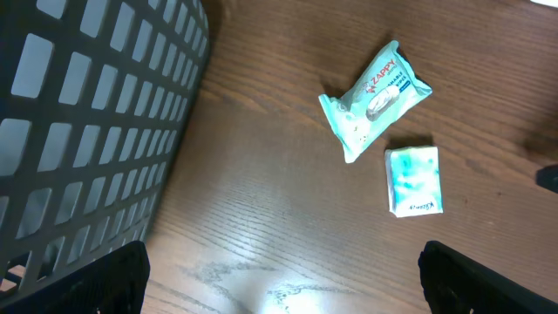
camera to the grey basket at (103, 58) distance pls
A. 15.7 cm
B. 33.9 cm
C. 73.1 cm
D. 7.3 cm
A
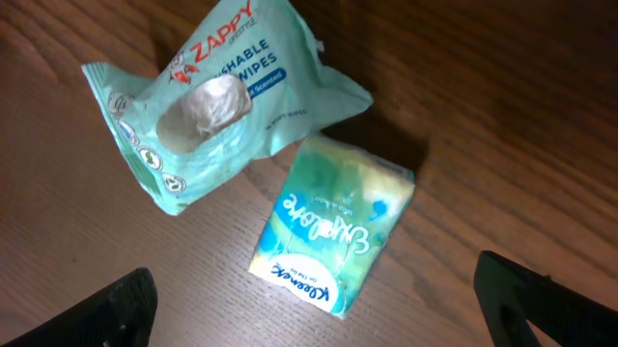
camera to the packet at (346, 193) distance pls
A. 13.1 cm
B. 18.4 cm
A
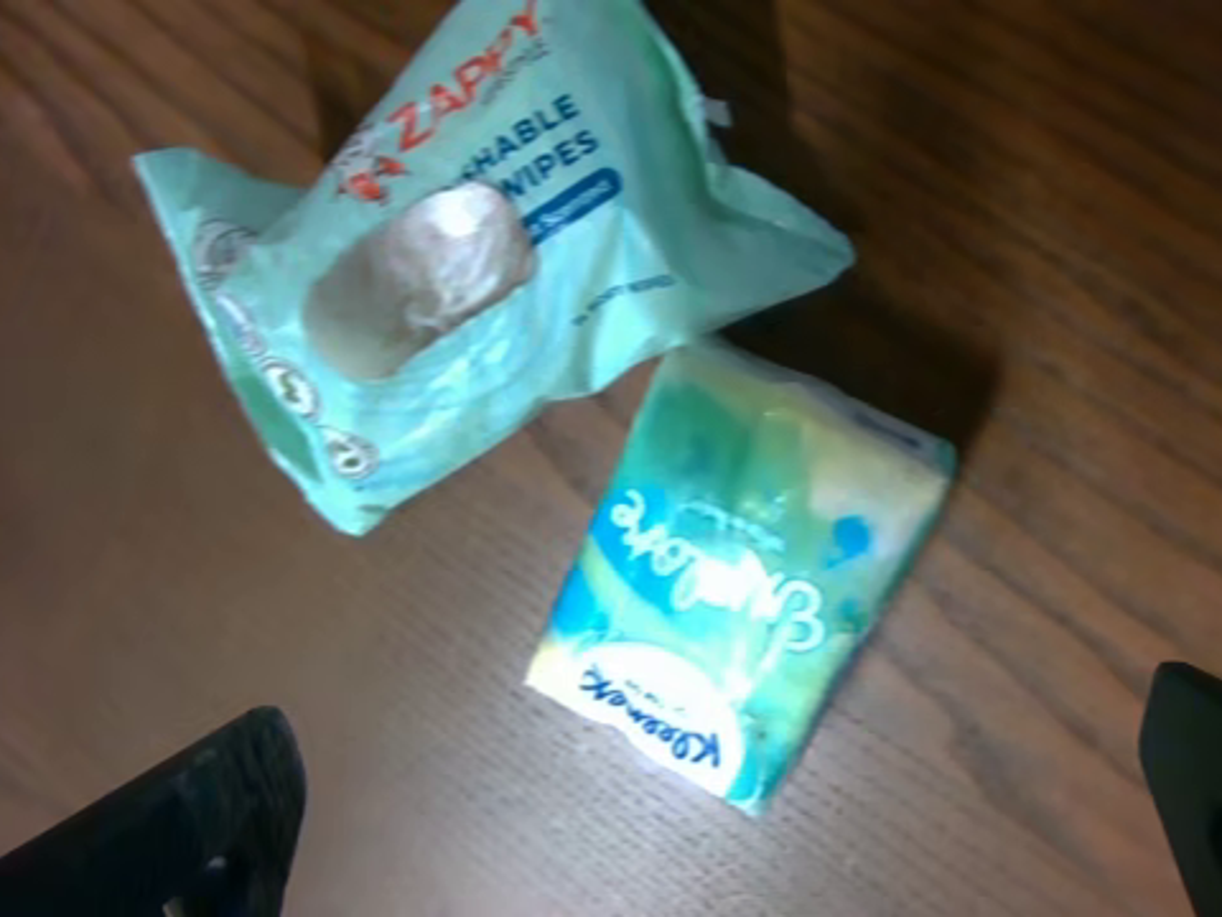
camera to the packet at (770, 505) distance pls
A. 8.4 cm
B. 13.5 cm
B
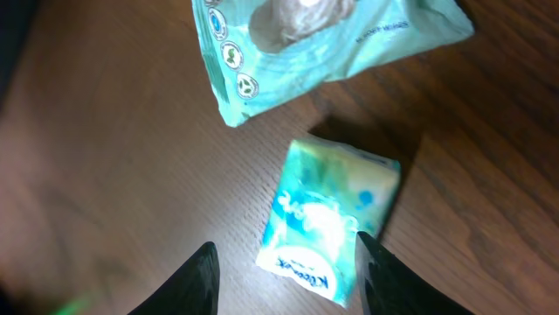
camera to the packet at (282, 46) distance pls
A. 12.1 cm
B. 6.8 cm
A
